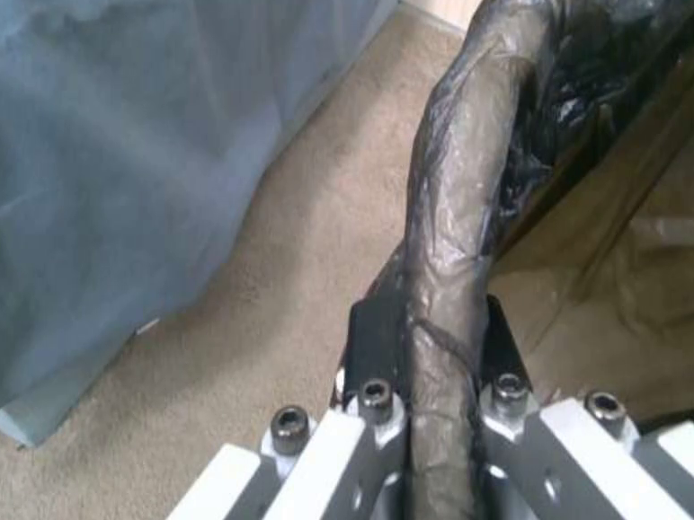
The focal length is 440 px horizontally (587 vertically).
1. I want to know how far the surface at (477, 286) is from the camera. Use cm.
10.8 cm
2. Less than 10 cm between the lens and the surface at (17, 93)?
No
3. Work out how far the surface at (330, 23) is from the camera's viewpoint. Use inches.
16.3 in
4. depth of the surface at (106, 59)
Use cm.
21.7 cm
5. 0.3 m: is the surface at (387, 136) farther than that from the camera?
Yes
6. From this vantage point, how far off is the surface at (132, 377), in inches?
15.0 in
